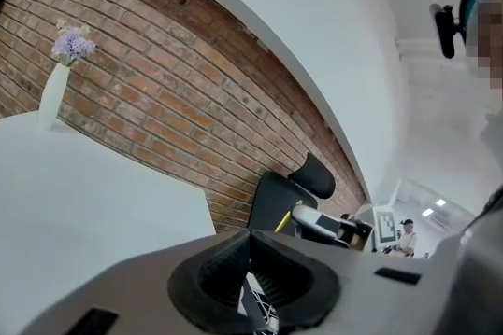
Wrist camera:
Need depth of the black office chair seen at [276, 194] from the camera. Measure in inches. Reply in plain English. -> Roughly 28.3 in.
